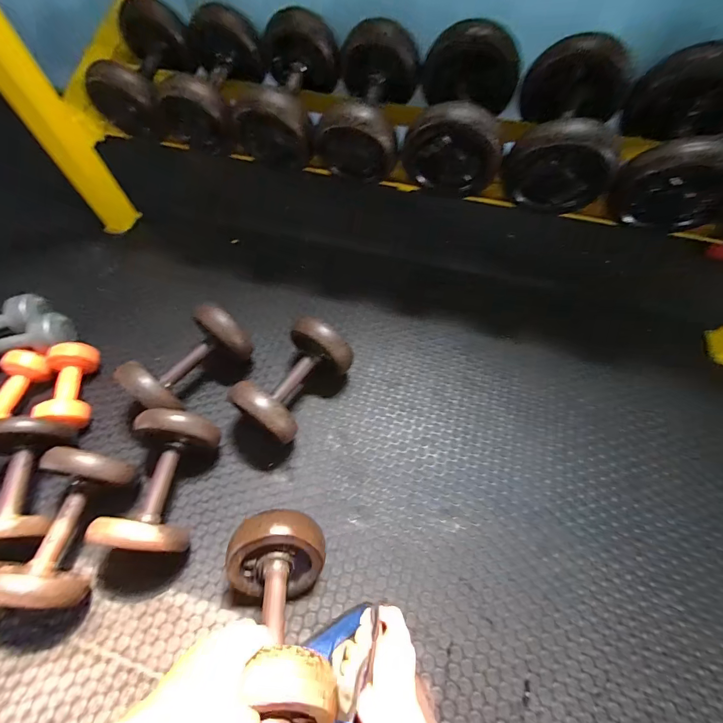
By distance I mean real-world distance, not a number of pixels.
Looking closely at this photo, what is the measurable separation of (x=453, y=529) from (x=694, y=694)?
0.390m

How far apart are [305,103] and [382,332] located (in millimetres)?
485

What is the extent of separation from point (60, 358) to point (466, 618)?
89.5 centimetres

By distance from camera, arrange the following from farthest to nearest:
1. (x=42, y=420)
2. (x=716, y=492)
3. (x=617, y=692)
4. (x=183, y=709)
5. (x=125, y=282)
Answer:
(x=125, y=282) → (x=716, y=492) → (x=42, y=420) → (x=617, y=692) → (x=183, y=709)

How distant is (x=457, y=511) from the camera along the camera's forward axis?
65.2 cm

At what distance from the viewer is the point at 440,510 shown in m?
0.654

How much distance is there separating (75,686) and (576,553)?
0.810m

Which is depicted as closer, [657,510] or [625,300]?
[657,510]

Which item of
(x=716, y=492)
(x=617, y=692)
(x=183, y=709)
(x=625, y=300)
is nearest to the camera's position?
(x=183, y=709)

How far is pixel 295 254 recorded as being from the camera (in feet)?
3.025

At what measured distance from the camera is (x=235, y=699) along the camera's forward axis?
13.04 inches

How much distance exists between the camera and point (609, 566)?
60.9cm

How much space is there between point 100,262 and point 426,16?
111.3 centimetres

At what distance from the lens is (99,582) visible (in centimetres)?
59.1

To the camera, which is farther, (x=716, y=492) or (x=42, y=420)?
(x=716, y=492)

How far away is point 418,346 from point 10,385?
0.834 metres

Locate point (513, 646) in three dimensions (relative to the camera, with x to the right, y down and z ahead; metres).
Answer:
(0.236, 0.443, 0.558)

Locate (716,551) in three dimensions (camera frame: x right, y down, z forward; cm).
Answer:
(60.0, 32.1, 60.6)

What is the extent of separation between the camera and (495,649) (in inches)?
21.83

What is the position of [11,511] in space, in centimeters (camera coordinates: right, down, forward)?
(-57.2, 24.5, 58.7)

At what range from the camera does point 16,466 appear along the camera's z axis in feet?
2.002

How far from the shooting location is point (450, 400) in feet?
2.476

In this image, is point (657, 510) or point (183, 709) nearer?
point (183, 709)
